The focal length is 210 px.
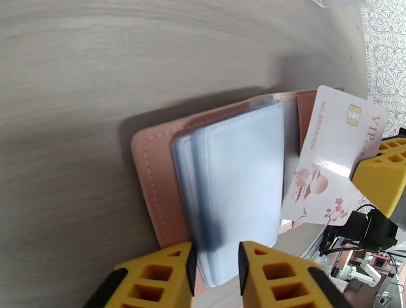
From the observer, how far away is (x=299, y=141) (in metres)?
0.13

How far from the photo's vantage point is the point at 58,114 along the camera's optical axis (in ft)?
0.17

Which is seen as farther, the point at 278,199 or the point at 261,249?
the point at 278,199

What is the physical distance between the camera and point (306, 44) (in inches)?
5.80

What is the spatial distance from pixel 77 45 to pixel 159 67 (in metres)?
0.03

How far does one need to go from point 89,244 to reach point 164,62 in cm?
7.3

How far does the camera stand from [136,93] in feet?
0.22

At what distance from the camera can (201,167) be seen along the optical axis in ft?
0.25

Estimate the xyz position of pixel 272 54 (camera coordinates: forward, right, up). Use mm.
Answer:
(116, 38, 58)

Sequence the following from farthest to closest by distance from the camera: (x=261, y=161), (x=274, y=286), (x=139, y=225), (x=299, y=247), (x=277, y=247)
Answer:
(x=299, y=247)
(x=277, y=247)
(x=261, y=161)
(x=139, y=225)
(x=274, y=286)

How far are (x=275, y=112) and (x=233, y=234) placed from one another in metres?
0.06

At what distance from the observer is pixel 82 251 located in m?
0.06

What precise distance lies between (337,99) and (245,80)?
5.2 centimetres

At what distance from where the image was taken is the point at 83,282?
0.06 m

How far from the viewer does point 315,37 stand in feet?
0.53

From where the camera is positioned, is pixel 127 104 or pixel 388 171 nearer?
pixel 127 104

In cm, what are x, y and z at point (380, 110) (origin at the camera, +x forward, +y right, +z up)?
(9.0, 10.0, 2.3)
